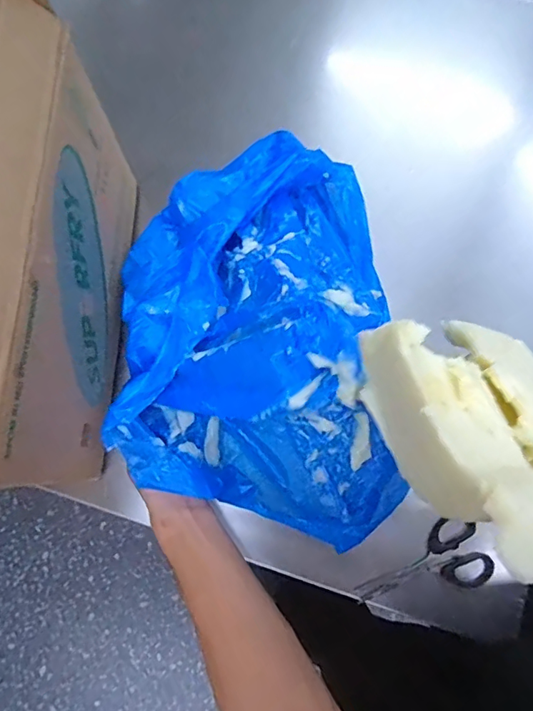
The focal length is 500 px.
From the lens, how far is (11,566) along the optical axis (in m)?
1.28

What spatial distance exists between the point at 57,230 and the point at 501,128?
73.2 centimetres

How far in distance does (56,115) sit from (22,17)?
6.6 cm

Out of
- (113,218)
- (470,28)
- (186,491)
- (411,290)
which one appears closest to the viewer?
(186,491)

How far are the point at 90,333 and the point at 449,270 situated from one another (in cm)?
76.4

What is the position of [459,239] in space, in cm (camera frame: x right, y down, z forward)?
(37.2, -22.3, 95.2)

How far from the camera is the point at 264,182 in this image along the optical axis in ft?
1.77

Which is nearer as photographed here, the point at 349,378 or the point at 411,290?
the point at 349,378

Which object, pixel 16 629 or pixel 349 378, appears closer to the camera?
pixel 349 378

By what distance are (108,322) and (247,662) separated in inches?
13.17

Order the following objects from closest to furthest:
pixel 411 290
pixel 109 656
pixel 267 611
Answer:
pixel 267 611
pixel 411 290
pixel 109 656

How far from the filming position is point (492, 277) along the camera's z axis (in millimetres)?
953

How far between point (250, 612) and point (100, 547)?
40.69 inches

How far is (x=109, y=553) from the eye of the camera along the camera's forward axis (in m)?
1.30

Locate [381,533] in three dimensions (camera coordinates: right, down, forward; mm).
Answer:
(122, 190, 527)

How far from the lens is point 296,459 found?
472 mm

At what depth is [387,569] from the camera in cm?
52.1

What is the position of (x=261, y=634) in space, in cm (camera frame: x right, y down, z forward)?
(-0.4, 21.8, 38.6)

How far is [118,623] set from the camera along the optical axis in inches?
49.37

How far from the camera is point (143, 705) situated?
122.7 cm

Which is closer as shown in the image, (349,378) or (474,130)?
(349,378)

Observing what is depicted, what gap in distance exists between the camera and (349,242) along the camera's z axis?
558 millimetres

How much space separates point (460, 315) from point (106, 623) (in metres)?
1.13
